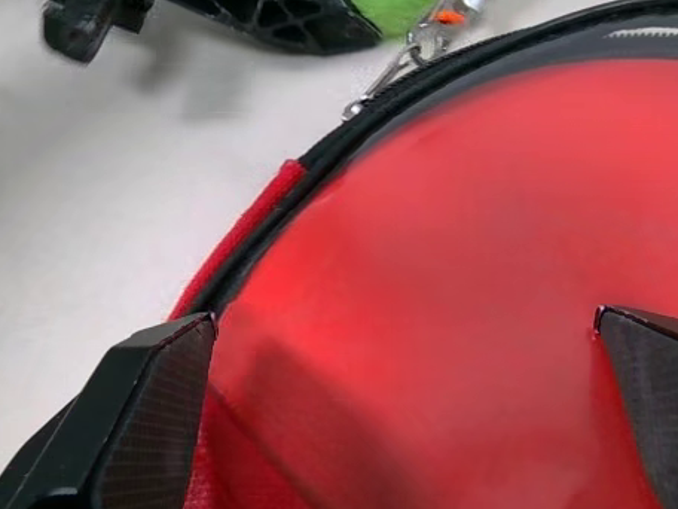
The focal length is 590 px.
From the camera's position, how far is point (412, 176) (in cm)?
13.1

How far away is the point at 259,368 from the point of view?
0.112m

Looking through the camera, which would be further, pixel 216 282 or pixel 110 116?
pixel 110 116

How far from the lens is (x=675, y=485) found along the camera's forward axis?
0.254 feet

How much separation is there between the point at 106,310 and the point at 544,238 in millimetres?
108

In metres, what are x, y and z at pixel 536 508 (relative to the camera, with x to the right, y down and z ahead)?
(0.031, 0.040, 0.091)

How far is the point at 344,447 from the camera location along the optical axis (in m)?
0.100

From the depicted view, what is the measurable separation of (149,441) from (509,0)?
0.162m

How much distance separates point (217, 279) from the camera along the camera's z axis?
4.86 inches

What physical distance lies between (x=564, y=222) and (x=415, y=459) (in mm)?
55

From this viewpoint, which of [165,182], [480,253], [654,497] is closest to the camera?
[654,497]

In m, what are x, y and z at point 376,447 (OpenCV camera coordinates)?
(0.007, 0.033, 0.099)

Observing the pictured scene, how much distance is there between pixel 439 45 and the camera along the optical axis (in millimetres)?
175

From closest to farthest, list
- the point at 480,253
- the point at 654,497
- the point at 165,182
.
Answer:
the point at 654,497 < the point at 480,253 < the point at 165,182

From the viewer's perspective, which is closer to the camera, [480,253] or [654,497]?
[654,497]

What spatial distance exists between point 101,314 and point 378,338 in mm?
79

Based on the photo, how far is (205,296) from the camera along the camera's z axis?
12.1cm

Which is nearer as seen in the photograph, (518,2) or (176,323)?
(176,323)

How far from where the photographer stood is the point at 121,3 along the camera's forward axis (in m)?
0.181

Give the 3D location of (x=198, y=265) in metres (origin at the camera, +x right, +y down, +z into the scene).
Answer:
(-0.037, 0.003, 0.154)

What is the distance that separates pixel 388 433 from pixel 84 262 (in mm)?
102

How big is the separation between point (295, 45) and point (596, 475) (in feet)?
0.493

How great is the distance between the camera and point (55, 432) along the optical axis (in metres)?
0.064
